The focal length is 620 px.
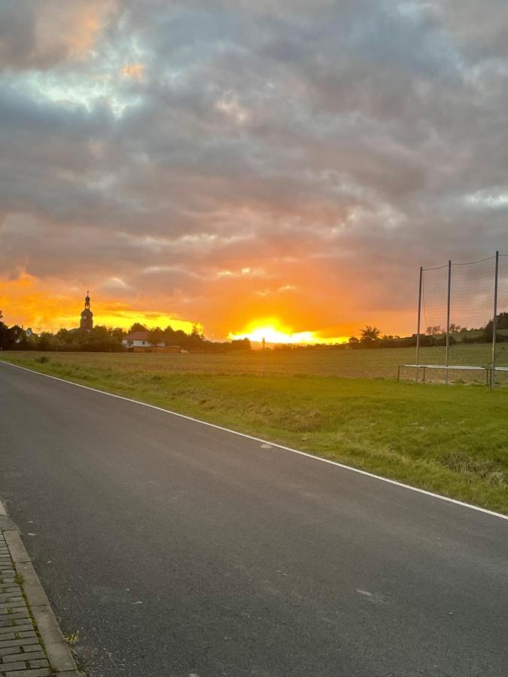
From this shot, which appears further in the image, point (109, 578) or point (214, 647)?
point (109, 578)

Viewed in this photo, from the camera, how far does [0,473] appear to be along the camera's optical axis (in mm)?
9688

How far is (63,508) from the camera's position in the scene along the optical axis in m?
7.73

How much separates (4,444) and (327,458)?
21.3ft

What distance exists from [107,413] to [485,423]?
10640mm

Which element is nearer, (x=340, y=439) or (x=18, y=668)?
(x=18, y=668)

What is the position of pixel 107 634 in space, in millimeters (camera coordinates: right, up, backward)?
(-1027, -2083, -4332)

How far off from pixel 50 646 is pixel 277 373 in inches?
1533

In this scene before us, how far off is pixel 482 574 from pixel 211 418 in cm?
1338

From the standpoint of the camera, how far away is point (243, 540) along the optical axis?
21.3 ft

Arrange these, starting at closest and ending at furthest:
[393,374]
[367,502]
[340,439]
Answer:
[367,502] < [340,439] < [393,374]

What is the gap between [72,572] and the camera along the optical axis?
551cm

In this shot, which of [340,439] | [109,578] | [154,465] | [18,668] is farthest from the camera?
[340,439]

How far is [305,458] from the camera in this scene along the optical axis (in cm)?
1212

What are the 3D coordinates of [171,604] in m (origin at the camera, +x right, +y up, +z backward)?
(-0.65, -2.08, -4.81)

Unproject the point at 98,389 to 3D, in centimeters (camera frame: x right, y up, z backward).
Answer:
(-731, -238, -2891)

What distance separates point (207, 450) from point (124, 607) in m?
7.65

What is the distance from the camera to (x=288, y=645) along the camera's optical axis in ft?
13.7

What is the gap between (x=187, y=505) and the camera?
7949mm

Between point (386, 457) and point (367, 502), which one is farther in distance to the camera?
point (386, 457)

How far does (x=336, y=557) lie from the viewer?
19.8 ft

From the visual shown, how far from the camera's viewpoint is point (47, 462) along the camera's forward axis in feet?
35.0

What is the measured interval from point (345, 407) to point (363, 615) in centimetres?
1429
